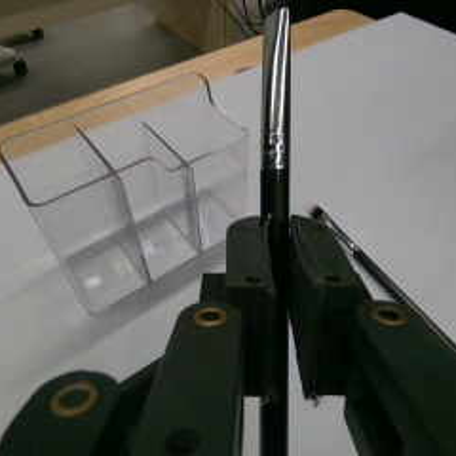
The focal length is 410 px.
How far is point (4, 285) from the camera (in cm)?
28.0
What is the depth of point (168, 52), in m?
1.828
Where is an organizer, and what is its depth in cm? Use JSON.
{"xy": [124, 179], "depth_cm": 20.8}
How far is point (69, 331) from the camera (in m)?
0.257
